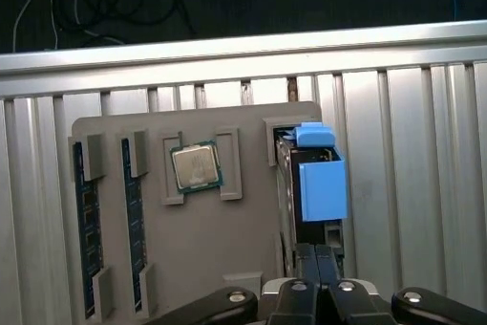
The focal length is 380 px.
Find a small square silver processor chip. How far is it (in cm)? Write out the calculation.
Position in the image: (194, 162)
Endpoints: (175, 170), (218, 162)
Apparent size = sqrt((218 - 175)^2 + (170 - 162)^2) = 44 px
Actual size: about 3.5 cm
Distance from the camera = focal length * actual size / apparent size = 380 * 3.5 / 44 = 30.2 cm
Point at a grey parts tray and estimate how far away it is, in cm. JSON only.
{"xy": [211, 238], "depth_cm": 31.7}
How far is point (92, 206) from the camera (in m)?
0.30
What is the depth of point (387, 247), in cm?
33.2
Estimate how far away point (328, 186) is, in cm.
16.9
